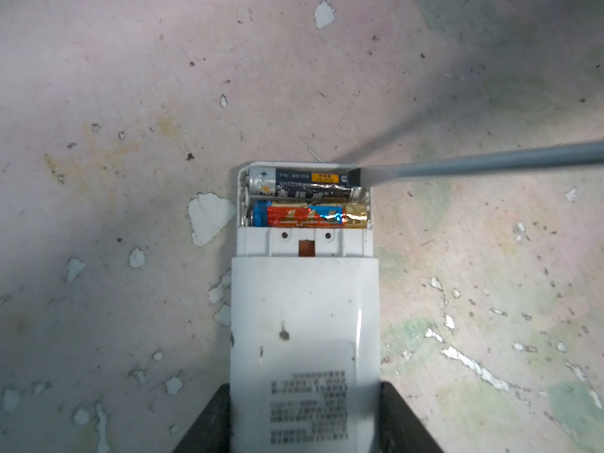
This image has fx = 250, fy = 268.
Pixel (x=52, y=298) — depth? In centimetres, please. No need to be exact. 10 cm.
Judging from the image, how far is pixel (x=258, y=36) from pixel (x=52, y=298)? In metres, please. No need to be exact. 0.13 m.
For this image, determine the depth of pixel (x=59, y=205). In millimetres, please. 101 mm.
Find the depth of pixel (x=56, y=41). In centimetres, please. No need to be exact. 11 cm.
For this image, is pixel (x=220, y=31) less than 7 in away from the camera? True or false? True.
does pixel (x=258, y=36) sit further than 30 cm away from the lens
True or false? False.
